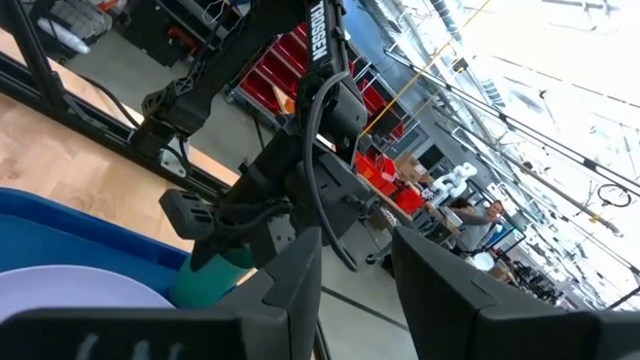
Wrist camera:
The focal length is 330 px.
> Tell me the distance from the camera to point (632, 34). Use a full sentence.
The distance between the lens and point (632, 34) is 2.74 m.
> Depth of point (285, 40) from the viewer? Use a full sentence.
From where the picture was taken, point (285, 40) is about 3.54 m away.
> depth of point (567, 225) relative to point (475, 279), how much more
Use a full sentence.
Along the viewing axis, point (567, 225) lies beyond point (475, 279) by 3.87 m.
> How much distance separates the camera from point (135, 50)? Use a full sentence.
Point (135, 50) sits 3.02 m from the camera.
> What is the distance between point (135, 50) and point (540, 120), measured point to point? Use a full sentence.
Between point (135, 50) and point (540, 120), the distance is 4.76 m.
